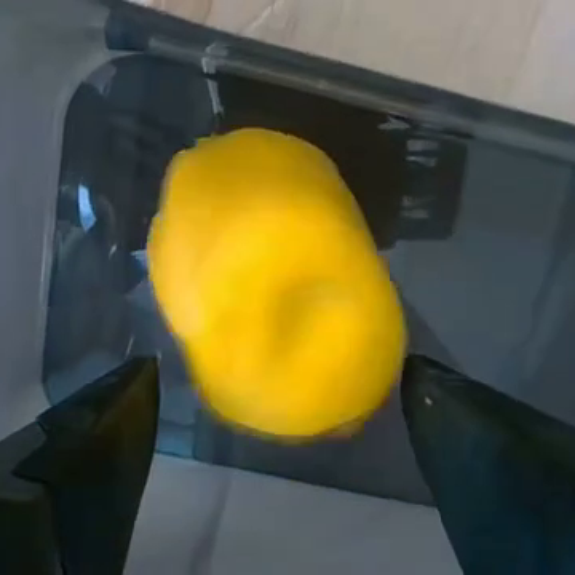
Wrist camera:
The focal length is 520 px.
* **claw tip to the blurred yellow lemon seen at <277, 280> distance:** 0.026 m
